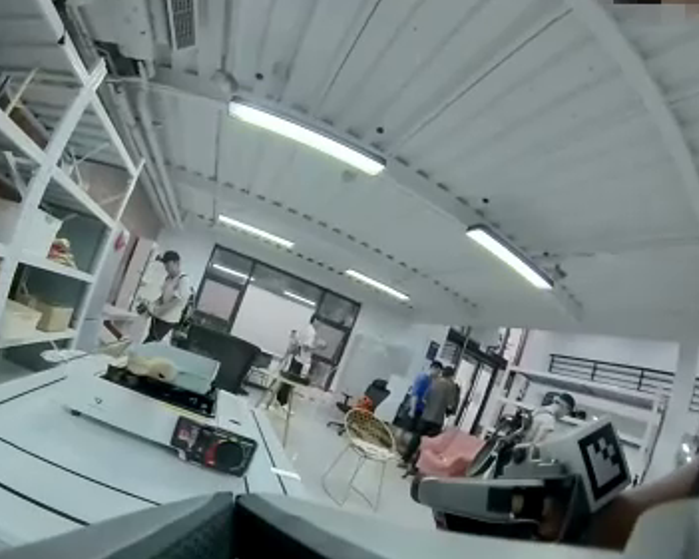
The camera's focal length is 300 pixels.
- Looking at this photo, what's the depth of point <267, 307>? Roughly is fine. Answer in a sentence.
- In camera coordinates, point <267, 307> has a depth of 15 feet.
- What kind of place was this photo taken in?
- It was taken indoors in a large, white workshop-like room with shelving and a ribbed ceiling.
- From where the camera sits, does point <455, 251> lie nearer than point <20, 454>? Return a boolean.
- false
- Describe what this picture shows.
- A tilted view of a bright workspace shows a white appliance with a dark control panel in the foreground, with several people, chairs and shelves further back.
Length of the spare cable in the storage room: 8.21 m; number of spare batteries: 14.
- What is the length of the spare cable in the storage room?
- 8.21 m
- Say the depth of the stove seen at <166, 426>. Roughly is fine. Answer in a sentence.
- The depth at the stove seen at <166, 426> is 1 foot.
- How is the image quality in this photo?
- The photo is soft and slightly blurry, with a tilted, distorted wide-angle view.
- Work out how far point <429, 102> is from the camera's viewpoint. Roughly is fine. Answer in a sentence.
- Point <429, 102> is at a depth of 7 feet.
